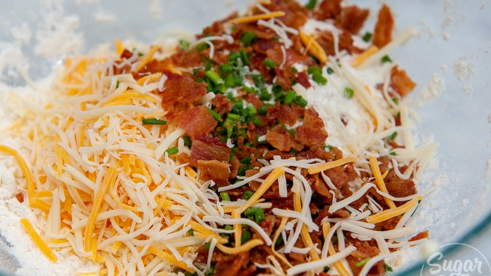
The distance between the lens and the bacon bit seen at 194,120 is 223 mm.
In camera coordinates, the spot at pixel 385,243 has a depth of 203 mm.
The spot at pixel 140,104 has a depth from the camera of 232 mm.
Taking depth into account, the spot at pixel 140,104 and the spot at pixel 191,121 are 24 mm apart.
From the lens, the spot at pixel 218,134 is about 226 mm away.
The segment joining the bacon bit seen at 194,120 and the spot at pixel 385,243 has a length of 85 mm.
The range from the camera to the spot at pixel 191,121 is 223 mm.
